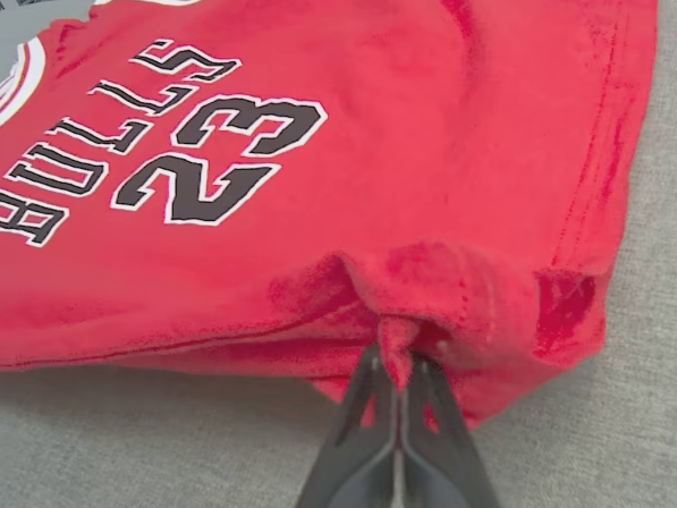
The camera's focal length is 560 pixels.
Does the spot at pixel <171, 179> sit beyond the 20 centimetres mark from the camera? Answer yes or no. Yes
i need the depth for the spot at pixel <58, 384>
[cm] 21.9 centimetres.
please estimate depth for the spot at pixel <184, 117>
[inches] Somewhere near 11.7 inches.
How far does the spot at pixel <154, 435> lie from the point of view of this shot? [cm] I'd say 19.1 centimetres.
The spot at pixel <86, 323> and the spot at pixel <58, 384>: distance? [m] Around 0.043 metres.
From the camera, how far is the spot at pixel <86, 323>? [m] I'd say 0.194 metres.
